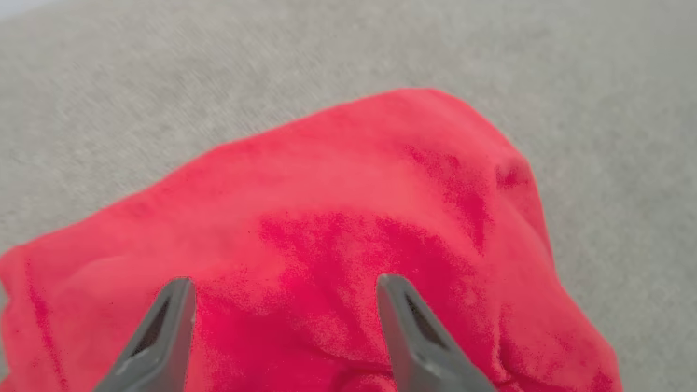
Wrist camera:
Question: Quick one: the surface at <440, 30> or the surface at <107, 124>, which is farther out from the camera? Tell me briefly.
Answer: The surface at <440, 30>.

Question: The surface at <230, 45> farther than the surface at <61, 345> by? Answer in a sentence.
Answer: My estimate is 120 millimeters.

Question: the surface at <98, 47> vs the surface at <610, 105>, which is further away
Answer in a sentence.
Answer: The surface at <610, 105> lies farther out.

